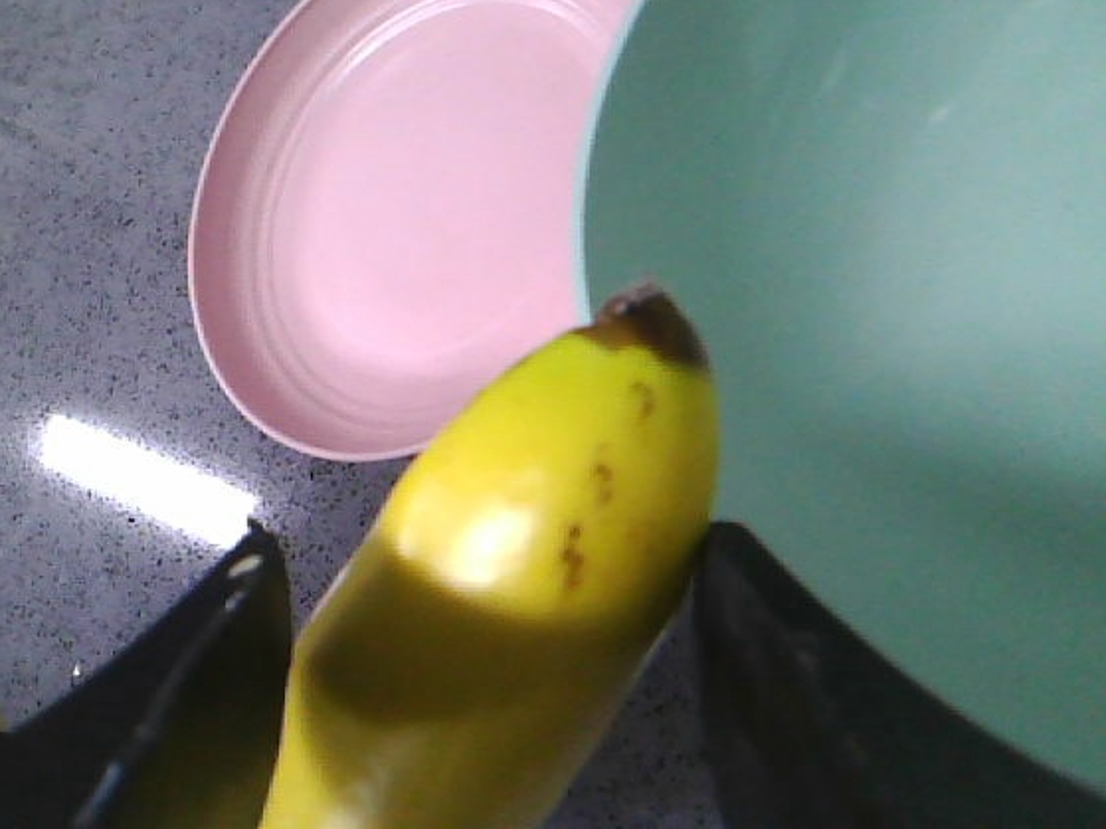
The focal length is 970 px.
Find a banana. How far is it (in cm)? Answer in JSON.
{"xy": [469, 655], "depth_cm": 10.3}
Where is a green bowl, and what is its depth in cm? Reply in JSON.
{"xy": [849, 137], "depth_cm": 23.7}
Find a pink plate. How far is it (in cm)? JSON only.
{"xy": [382, 220], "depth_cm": 35.4}
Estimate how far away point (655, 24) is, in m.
0.207
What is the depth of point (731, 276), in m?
0.225
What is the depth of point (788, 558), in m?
0.179
